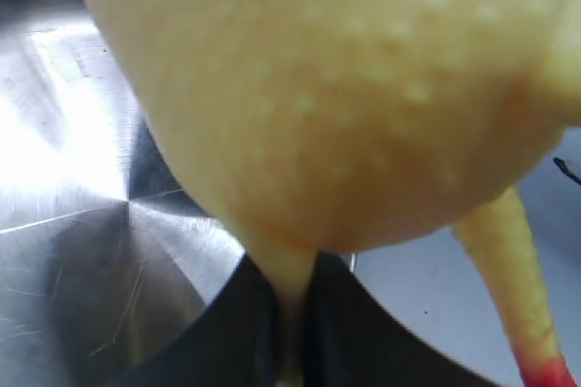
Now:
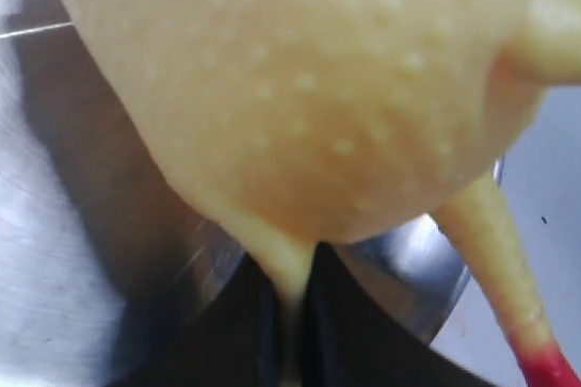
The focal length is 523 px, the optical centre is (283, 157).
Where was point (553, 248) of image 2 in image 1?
[407, 249]
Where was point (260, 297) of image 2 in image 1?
on the gripper
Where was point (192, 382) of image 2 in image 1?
on the gripper
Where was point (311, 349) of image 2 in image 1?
on the gripper
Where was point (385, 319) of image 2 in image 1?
on the gripper
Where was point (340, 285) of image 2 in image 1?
on the gripper
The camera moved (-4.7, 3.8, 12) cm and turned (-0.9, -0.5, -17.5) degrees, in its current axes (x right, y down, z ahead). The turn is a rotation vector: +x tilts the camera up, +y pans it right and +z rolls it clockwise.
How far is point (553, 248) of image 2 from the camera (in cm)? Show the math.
Same point in image 1: (407, 249)
Lens distortion: small
With the camera's turn undone = (407, 249) rotated by (0.9, 0.5, 17.5) degrees = (379, 274)
Parallax in x = 379 - 553 = -174 px
Pixels from centre = 379 - 283 = 96 px
Depth = (focal length * move right - pixels from centre * move ahead) / parallax = (523 * (-4.7) - 96 * 12) / (-174) = (-2458.1 - 1152) / (-174) = -3610.1 / (-174) = 20.7 cm
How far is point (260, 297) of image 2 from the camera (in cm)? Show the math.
Same point in image 1: it moves with the camera, so can't triangulate
Depth: about 8.7 cm
